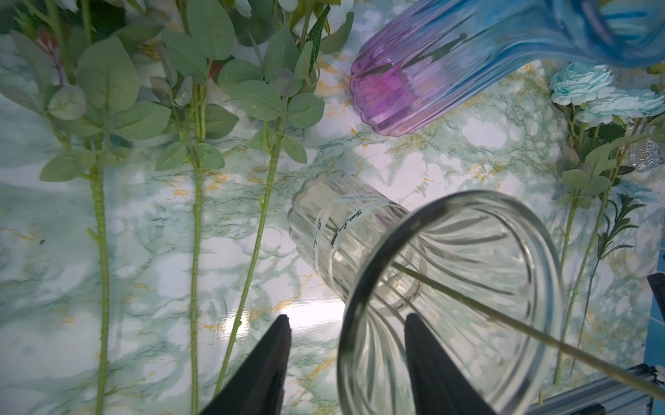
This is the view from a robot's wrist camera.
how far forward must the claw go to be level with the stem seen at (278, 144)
Measured along the approach axis, the fingertips are short of the stem seen at (278, 144) by 16 centimetres.
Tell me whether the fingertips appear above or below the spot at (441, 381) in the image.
In the image, the fingertips are above the spot at (441, 381).
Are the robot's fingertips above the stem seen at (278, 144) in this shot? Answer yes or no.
No.
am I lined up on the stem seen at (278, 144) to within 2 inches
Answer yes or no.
No.
